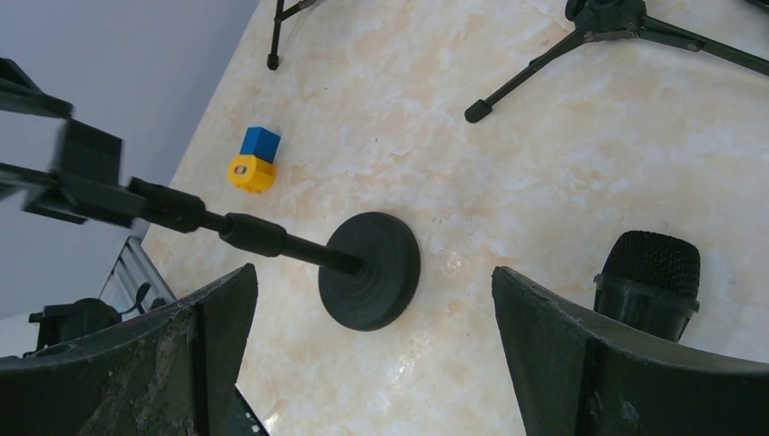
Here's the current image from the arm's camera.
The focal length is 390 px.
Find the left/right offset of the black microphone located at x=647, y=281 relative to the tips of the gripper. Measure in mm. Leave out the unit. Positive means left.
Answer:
-142
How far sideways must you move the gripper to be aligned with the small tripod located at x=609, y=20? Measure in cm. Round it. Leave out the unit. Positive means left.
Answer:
-16
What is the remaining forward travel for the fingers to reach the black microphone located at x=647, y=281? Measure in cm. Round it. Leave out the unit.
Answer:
3
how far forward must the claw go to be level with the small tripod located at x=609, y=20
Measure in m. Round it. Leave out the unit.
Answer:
0.19
